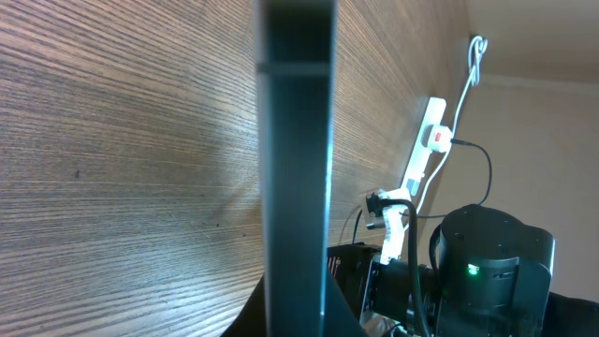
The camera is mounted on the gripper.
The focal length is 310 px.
Now determine: the spot at (187, 206) or the spot at (571, 171), which is farther from the camera?
spot at (571, 171)
I'd like to know which is nearer the camera: the spot at (586, 104) or the spot at (175, 276).
spot at (175, 276)
distance from camera to the spot at (470, 80)? Give it in cm. Round it.
85
Estimate the distance from the camera to the spot at (90, 119). Give it in cm. Round it.
15
Range to the spot at (426, 309)? Give it in cm. Round it.
26
